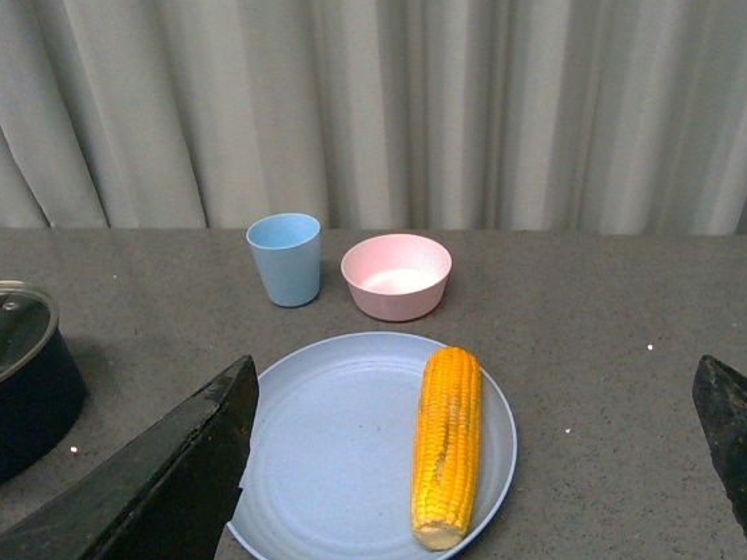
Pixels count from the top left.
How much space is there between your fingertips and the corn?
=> 28.6 cm
